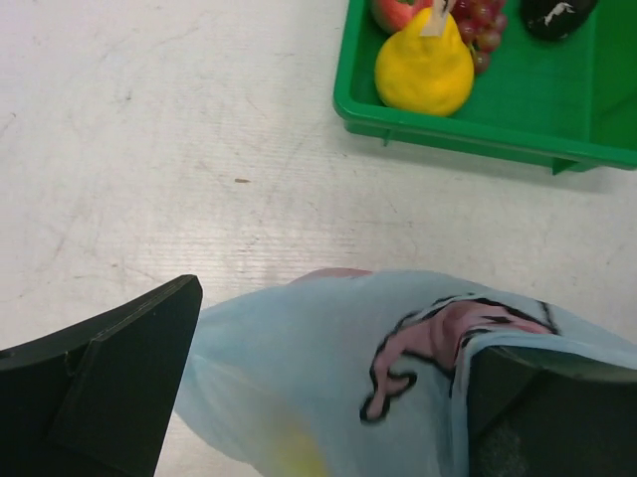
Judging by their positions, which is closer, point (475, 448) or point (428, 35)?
point (475, 448)

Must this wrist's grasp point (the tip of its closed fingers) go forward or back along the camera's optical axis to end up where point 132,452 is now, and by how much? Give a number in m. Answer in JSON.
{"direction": "back", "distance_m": 0.050}

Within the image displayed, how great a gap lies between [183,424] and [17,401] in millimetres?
268

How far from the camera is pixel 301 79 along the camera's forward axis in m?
0.347

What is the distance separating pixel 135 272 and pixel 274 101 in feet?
0.609

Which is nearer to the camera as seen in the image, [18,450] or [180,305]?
[18,450]

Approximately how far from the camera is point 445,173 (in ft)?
1.112

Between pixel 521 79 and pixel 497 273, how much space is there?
182mm

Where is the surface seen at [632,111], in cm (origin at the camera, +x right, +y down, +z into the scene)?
(24.8, -10.3, 30.4)

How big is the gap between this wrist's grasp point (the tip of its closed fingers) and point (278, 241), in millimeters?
177

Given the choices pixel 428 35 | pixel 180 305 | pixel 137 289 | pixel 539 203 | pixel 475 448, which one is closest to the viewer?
pixel 475 448

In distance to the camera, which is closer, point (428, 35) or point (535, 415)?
point (535, 415)

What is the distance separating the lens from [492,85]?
35.3 cm

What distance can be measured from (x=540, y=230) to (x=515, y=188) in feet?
0.138

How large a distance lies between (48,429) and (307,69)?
34.0 centimetres

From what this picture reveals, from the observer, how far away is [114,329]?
0.300 feet

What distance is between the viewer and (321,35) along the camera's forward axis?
35.4cm

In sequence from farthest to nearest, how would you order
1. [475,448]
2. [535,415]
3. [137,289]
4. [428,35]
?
[137,289] > [428,35] > [475,448] > [535,415]

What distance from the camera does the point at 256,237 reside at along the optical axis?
1.061 feet

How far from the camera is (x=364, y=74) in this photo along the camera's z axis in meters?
0.341

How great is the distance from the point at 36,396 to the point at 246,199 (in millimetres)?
270

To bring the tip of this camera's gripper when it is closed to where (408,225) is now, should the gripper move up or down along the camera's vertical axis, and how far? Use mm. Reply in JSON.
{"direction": "up", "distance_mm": 32}

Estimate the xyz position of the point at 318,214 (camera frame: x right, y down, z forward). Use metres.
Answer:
(0.001, -0.024, 0.328)

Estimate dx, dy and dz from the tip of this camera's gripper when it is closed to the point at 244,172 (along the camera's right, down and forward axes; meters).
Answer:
(-0.056, -0.077, 0.182)

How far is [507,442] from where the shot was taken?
72 millimetres

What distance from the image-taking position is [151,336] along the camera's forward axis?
0.108 metres

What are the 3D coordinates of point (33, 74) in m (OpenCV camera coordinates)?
(-0.247, -0.147, 0.337)
